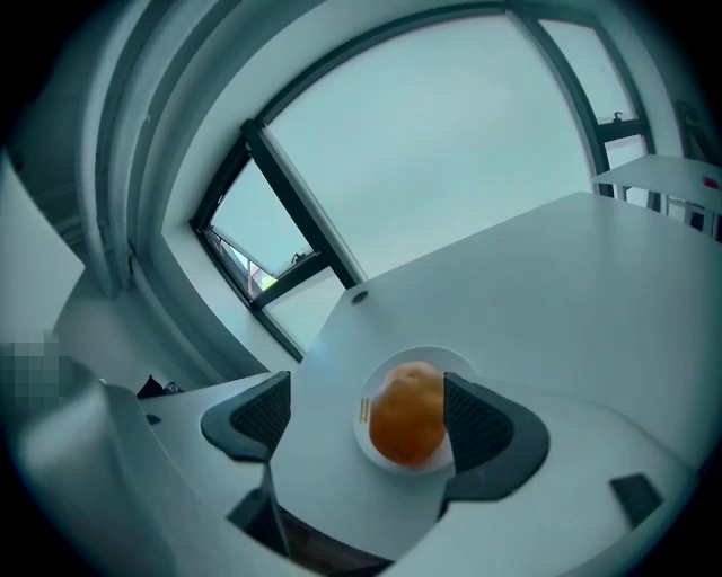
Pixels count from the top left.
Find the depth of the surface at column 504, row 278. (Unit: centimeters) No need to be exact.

26cm

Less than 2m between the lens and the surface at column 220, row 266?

yes

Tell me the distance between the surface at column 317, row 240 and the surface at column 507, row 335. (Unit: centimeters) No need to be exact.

88cm

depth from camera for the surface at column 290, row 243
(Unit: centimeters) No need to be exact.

115cm

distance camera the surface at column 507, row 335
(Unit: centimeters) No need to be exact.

18cm

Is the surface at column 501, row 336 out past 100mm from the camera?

yes

